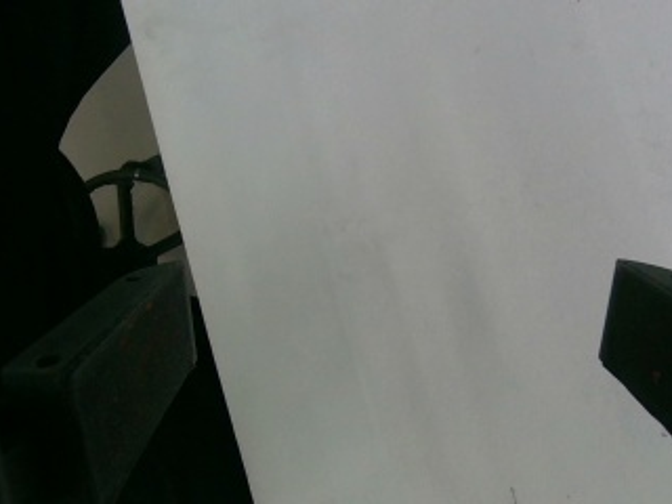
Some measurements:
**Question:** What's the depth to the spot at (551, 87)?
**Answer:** Approximately 173 mm.

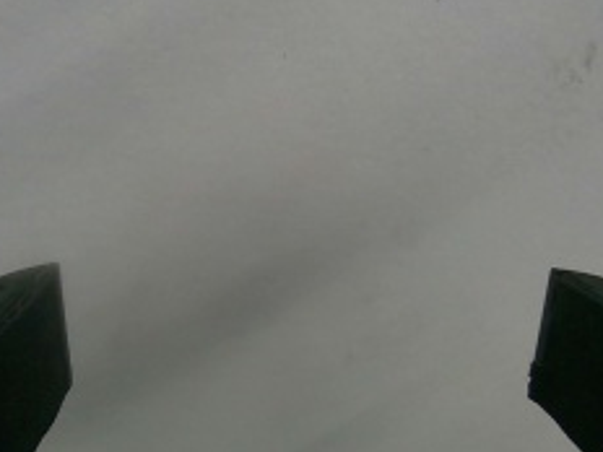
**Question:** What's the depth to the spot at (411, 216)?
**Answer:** Approximately 161 mm.

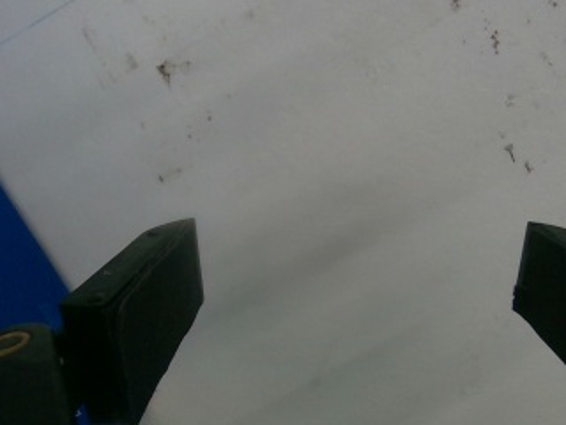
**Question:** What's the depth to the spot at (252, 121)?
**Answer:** Approximately 157 mm.

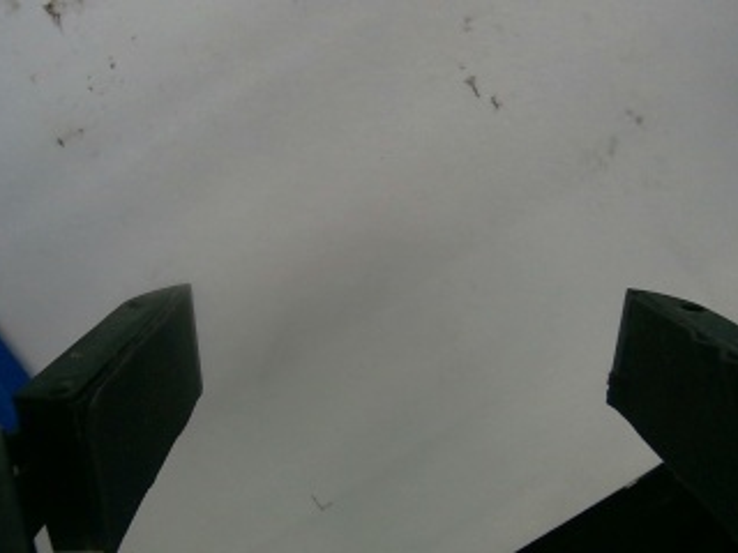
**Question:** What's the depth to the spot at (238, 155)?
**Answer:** Approximately 173 mm.

